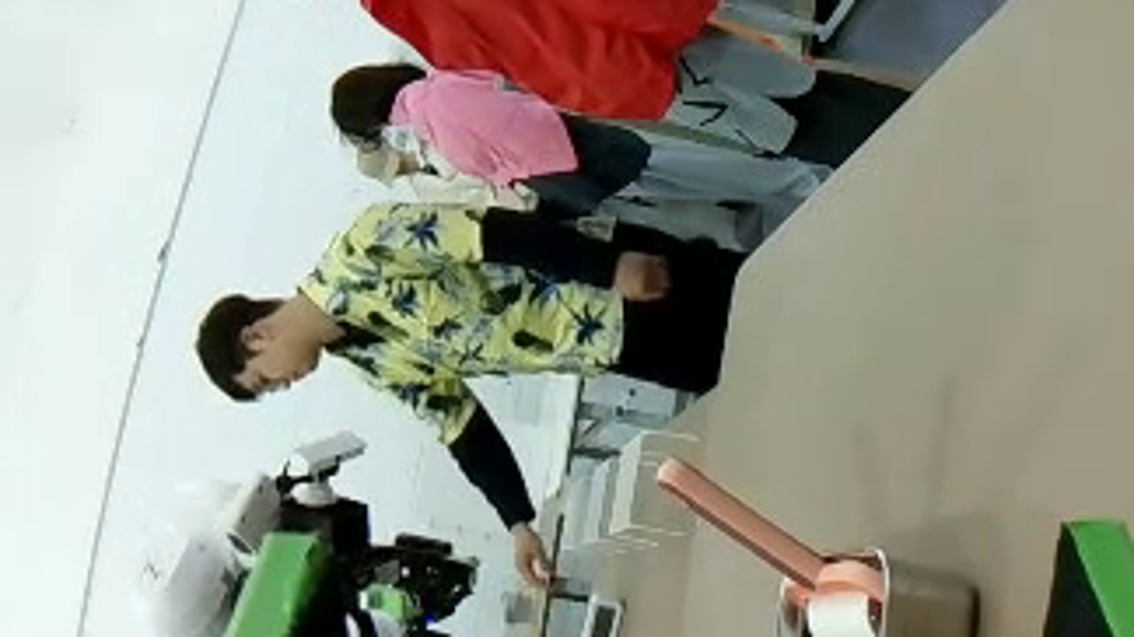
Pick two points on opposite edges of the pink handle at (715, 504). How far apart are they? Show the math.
Real size ≈ 11.2 cm
Edge pixels: (660, 466), (818, 576)
Size in the image = √((818 - 660)² + (576 - 466)²) = 193 px
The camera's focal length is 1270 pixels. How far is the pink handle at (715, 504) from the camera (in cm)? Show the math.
Depth = focal length × real size / size in the image = 1270 × 11.2 / 193 = 73.7 cm
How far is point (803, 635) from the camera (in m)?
0.77
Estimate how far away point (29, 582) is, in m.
3.98
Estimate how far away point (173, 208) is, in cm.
441.8
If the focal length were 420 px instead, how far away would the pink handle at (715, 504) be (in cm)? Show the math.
Depth = focal length × real size / size in the image = 420 × 11.2 / 193 = 24.4 cm
